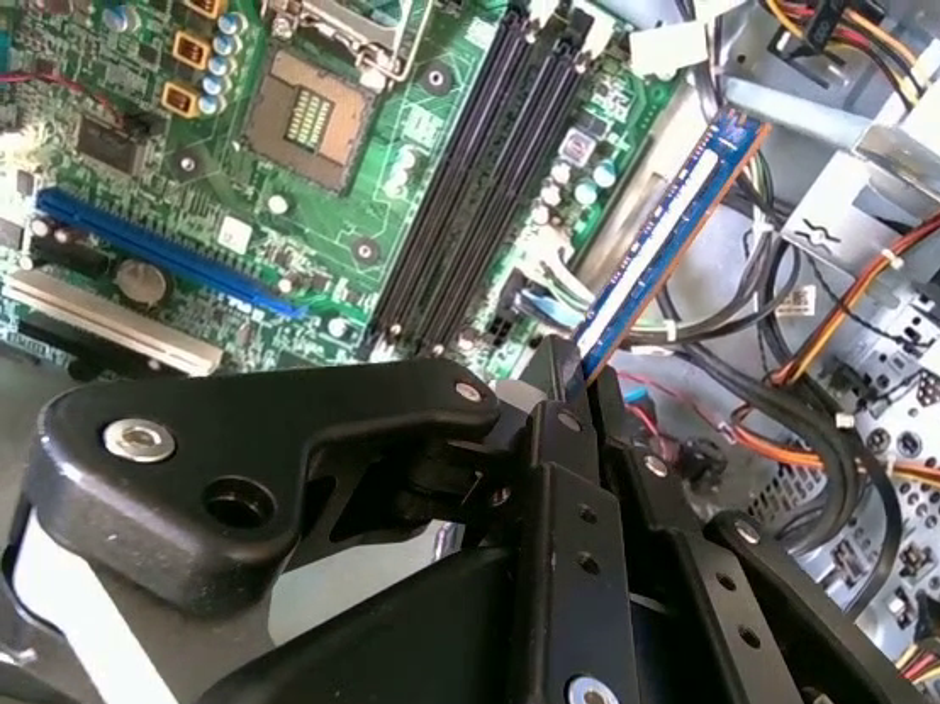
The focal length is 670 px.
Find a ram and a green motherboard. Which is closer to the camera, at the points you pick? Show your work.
Ram: at (671, 236), depth ≈ 14.7 cm
Green motherboard: at (153, 236), depth ≈ 27.9 cm
Comparison: 14.7 < 27.9
Answer: ram
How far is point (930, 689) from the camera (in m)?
0.215
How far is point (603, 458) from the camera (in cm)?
13.1
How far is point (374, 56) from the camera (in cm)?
24.5
